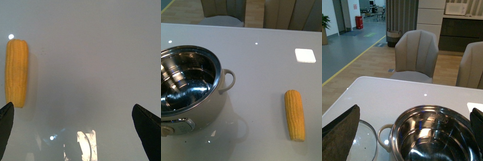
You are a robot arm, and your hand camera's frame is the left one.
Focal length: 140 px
### How far do the fingertips need to slide left or right to match up with the corn at 16,72?
[A] 10.2 centimeters right
[B] 10.2 centimeters left
[B]

### Robot, how far forward along the gripper's pointing direction is the corn at 16,72 from your fingertips?
[A] 189.9 centimeters
[B] 19.0 centimeters
[C] 88.2 centimeters
[D] 40.9 centimeters
[B]

